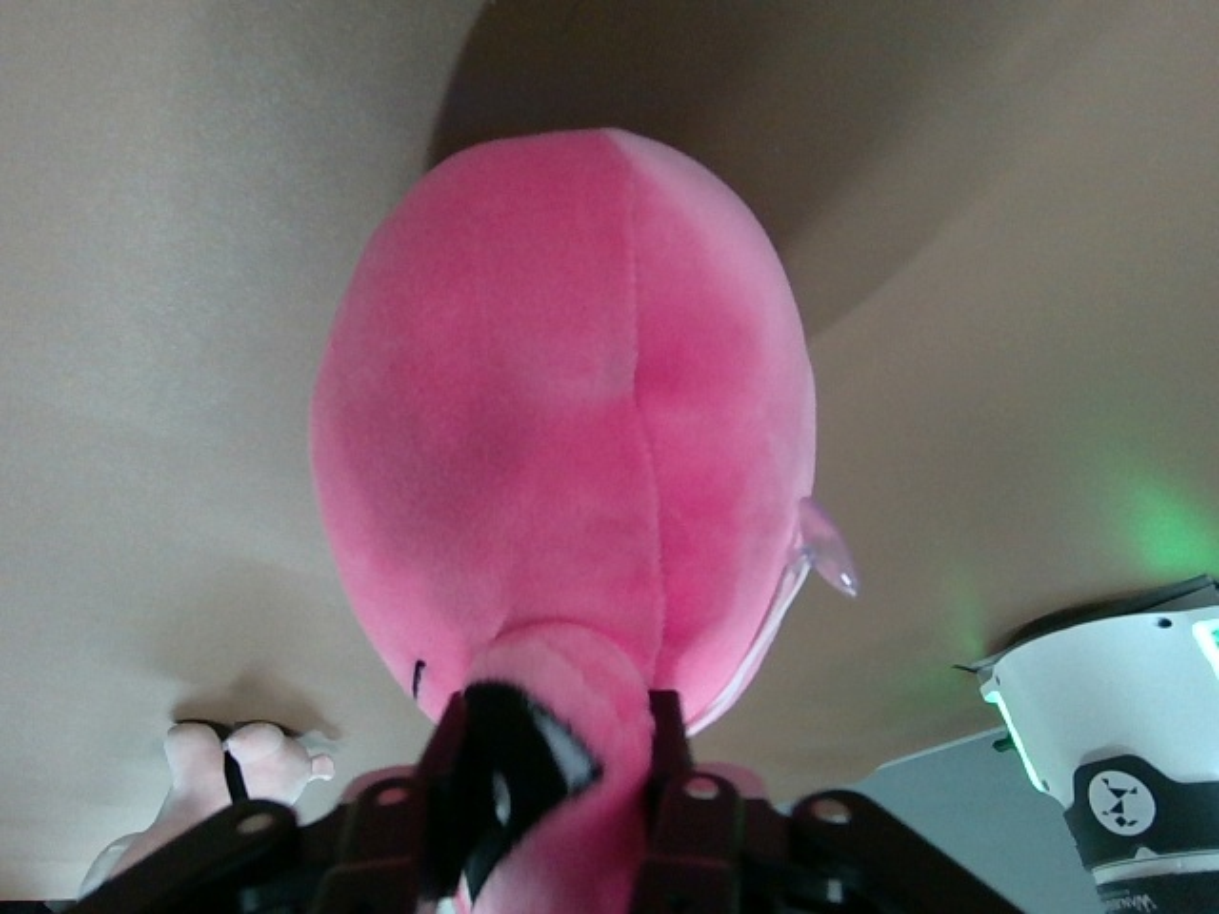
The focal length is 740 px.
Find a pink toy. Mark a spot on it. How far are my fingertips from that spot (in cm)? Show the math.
Where the fingertips would meet: at (565, 728), depth ~ 16.4 cm
Pink toy: at (564, 395), depth ~ 14.2 cm
Forward = object depth - fingertip depth = 14.2 - 16.4 = -2.2 cm
Right of the fingertips ~ 0.1 cm
Down from the fingertips ~ -7.2 cm
Total distance = sqrt(forward**2 + right**2 + down**2) = sqrt((-2.2)**2 + 0.1**2 + (-7.2)**2) = 7.5 cm
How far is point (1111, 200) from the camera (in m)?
0.241
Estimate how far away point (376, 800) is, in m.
0.115
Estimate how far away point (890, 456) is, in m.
0.352
